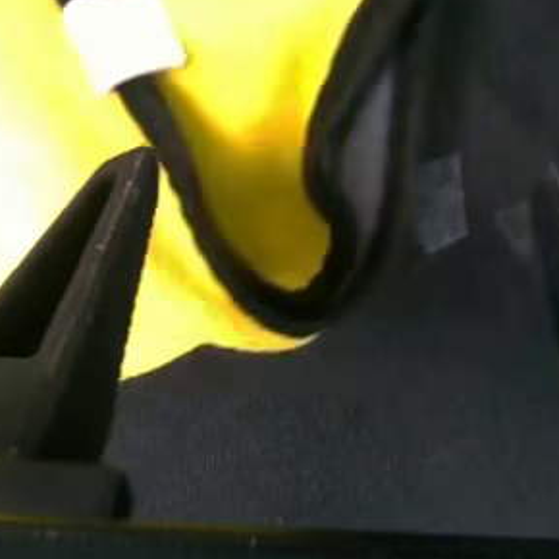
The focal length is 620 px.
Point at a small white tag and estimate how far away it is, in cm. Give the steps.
Pixel: (116, 22)
Endpoints: (78, 49), (167, 17)
Apparent size = √((167 - 78)² + (49 - 17)²) = 95 px
Physical size ≈ 2.4 cm
Distance = focal length × physical size / apparent size = 620 × 2.4 / 95 = 15.7 cm
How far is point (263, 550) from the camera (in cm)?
5.7
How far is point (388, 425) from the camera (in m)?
0.216
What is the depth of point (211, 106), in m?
0.154
